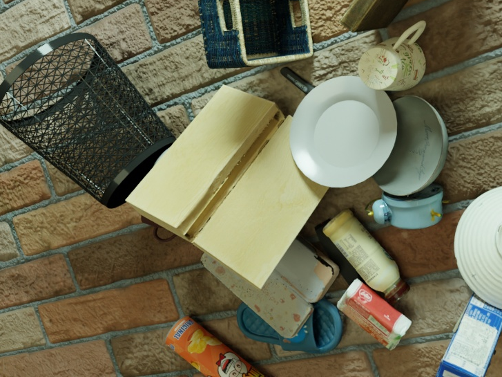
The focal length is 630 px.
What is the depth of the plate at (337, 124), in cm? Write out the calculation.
Edge pixels: (343, 75), (343, 188)
True size across the line of sight ≈ 17.0 cm
Size in the image = 188 - 75 = 113 px
Distance = focal length × true size / size in the image = 630 × 17.0 / 113 = 94.8 cm
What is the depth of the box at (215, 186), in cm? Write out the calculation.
Edge pixels: (273, 102), (181, 238)
True size across the line of sight ≈ 25.4 cm
Size in the image = √((273 - 181)² + (238 - 102)²) = 164 px
Distance = focal length × true size / size in the image = 630 × 25.4 / 164 = 97.6 cm
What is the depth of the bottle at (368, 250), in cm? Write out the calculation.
Edge pixels: (327, 220), (397, 301)
True size across the line of sight ≈ 16.8 cm
Size in the image = √((397 - 327)² + (301 - 220)²) = 107 px
Distance = focal length × true size / size in the image = 630 × 16.8 / 107 = 98.9 cm
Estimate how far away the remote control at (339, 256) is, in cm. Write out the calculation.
Edge pixels: (319, 223), (351, 283)
True size across the line of sight ≈ 11.2 cm
Size in the image = √((351 - 319)² + (283 - 223)²) = 68 px
Distance = focal length × true size / size in the image = 630 × 11.2 / 68 = 103.8 cm
